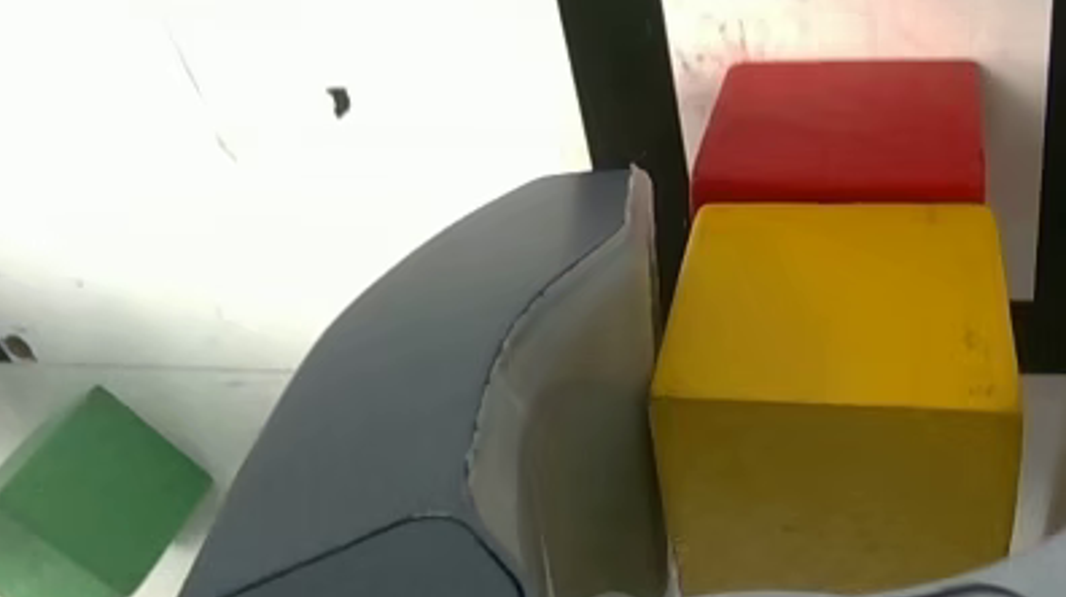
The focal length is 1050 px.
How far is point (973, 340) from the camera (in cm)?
11.4
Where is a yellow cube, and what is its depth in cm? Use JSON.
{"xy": [838, 372], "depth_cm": 11.2}
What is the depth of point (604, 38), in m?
0.18
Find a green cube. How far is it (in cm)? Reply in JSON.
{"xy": [71, 504], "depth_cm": 25.1}
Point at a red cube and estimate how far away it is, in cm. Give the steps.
Position in the image: (838, 135)
Edges: (702, 135), (982, 130)
Size in the image = √((982 − 702)² + (135 − 130)²) = 280 px
Actual size ≈ 4.0 cm
Depth = focal length × actual size / size in the image = 1050 × 4.0 / 280 = 15.0 cm
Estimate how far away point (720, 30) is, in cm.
17.6
